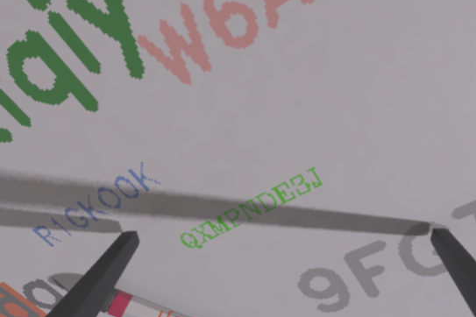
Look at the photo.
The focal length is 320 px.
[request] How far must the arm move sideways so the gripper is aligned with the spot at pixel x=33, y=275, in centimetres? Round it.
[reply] 10 cm to the left
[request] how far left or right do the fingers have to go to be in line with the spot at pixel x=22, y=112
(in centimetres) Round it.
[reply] 8 cm to the left
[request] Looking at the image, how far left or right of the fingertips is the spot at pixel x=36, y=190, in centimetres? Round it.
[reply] 8 cm to the left
